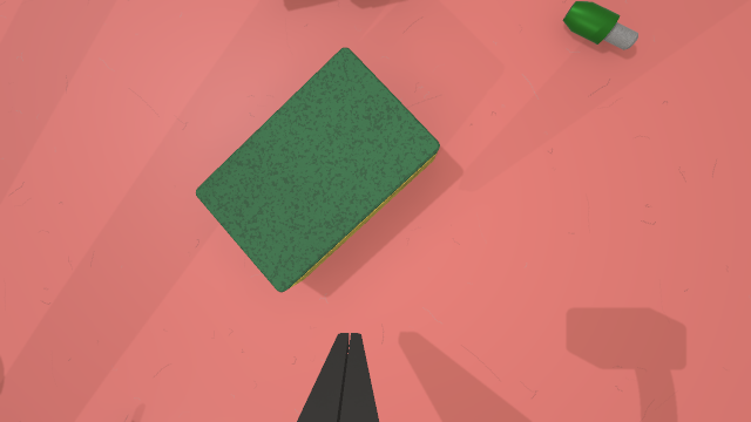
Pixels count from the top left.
Needed: the hand-frame displacement taking the fingertips to the sponge. In m, please. Count left and up and forward as positive.
(0.017, 0.065, 0.040)
distance gripper fingertips→the plug, in m?
0.194
Must the jaws be moved left so they line up with the point at <41, 267>?
Yes.
Tell me whether the jaws would still fall short of the point at <742, 131> once pushed 0.1 meters along their axis.
No.
Should the arm shift up or down, in the image from its camera, to be aimed at the point at <742, 131>?
up
Am I, at my fingertips, closer than 0.3 meters to the point at <732, 154>?
Yes.
In image terms, is the point at <742, 131> left of the end effector?
No.
What is the depth value of the point at <41, 267>, in m?
0.203
